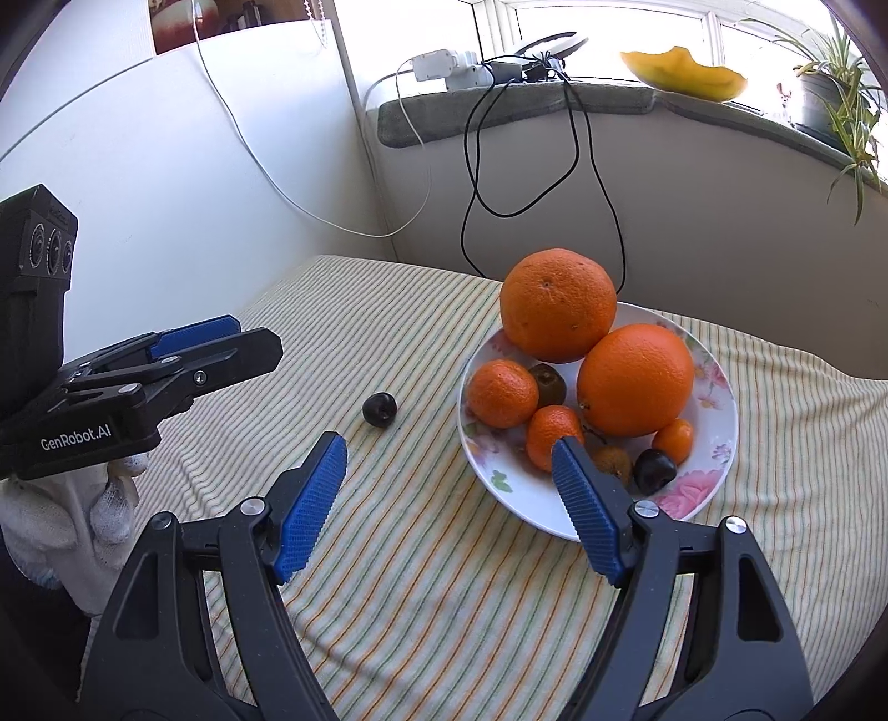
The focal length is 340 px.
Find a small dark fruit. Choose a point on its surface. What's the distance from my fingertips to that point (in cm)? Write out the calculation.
Where the fingertips would meet: pixel (449, 445), depth ≈ 12.9 cm
Small dark fruit: pixel (381, 409), depth ≈ 22.4 cm
Forward = object depth − fingertip depth = 22.4 − 12.9 = 9.5 cm
Right of the fingertips ≈ -4.5 cm
Down from the fingertips ≈ 0.3 cm
Distance = √(forward² + right² + down²) = √(9.5² + (-4.5)² + 0.3²) = 10.5 cm
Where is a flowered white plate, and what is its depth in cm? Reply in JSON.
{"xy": [525, 489], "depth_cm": 15.7}
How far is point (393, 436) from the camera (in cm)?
22.5
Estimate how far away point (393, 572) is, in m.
0.15
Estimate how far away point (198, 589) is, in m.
0.05
